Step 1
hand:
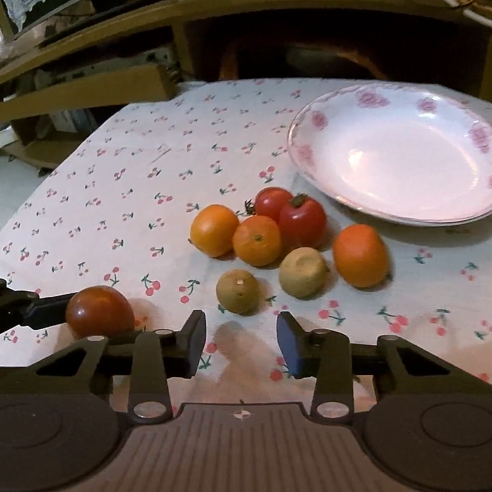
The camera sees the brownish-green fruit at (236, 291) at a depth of 170 mm.
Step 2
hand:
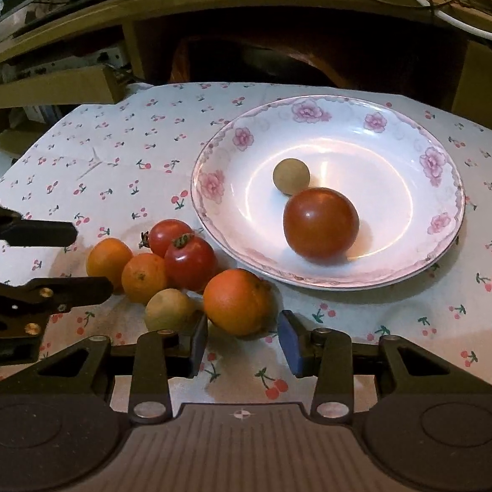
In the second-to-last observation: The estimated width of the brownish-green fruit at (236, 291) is 26 mm.
